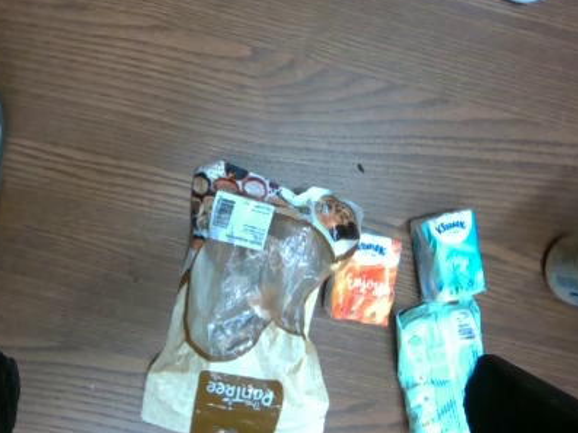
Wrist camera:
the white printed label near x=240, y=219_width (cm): 4.8
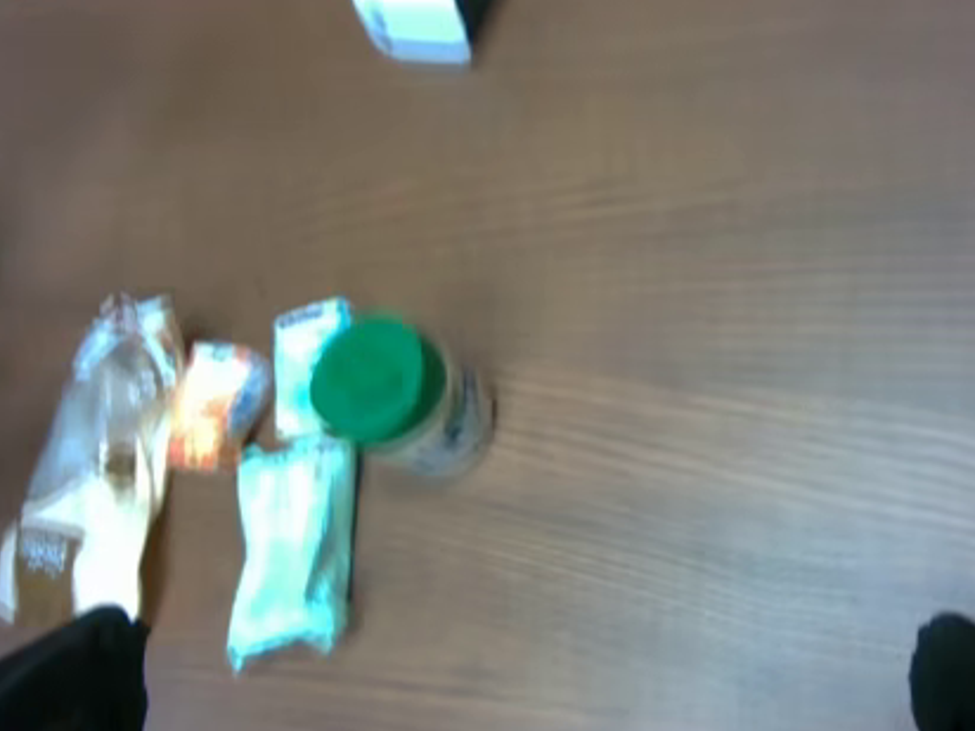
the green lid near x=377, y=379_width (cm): 6.2
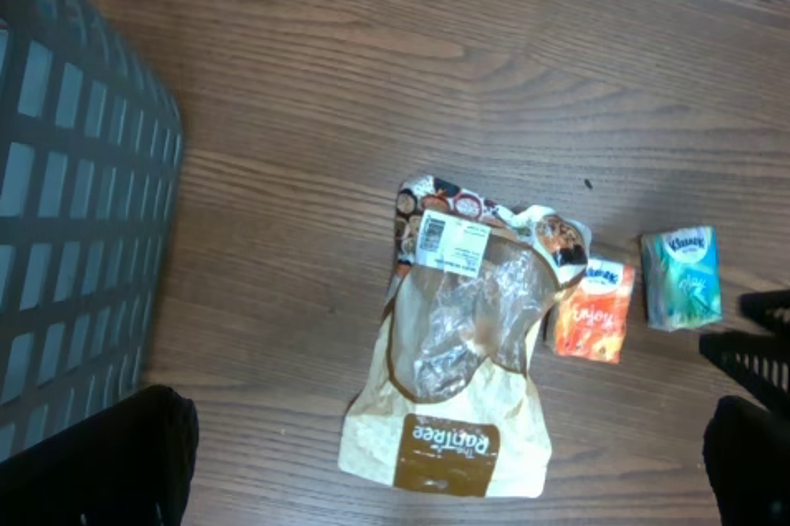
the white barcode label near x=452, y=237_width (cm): 4.6
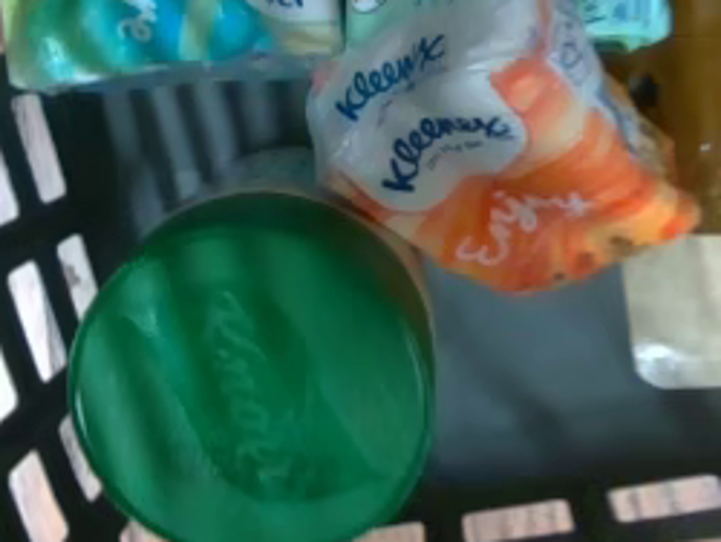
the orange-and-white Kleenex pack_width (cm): 5.2
